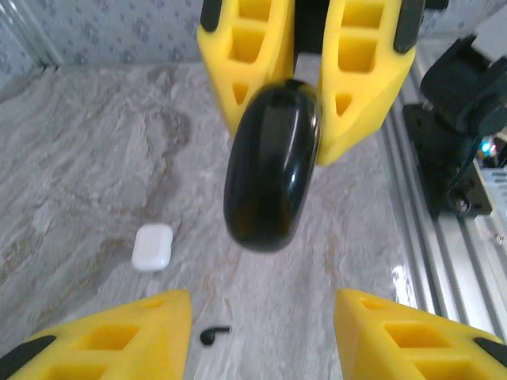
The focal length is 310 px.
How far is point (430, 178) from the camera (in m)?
0.399
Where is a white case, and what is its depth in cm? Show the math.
Position in the image: (152, 246)
Edge pixels: (149, 271), (154, 223)
Size in pixels = √((154 − 149)² + (271 − 223)²) = 48 px
Actual size ≈ 5.8 cm
Distance = focal length × actual size ÷ size in pixels = 310 × 5.8 ÷ 48 = 37.5 cm
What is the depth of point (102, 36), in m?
0.669
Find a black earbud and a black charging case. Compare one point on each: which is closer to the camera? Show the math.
Black earbud: pixel (213, 335), depth ≈ 31.8 cm
Black charging case: pixel (270, 170), depth ≈ 7.0 cm
Comparison: 7.0 < 31.8
Answer: black charging case
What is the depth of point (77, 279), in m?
0.370
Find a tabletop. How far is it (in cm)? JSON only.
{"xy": [79, 159], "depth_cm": 48.8}
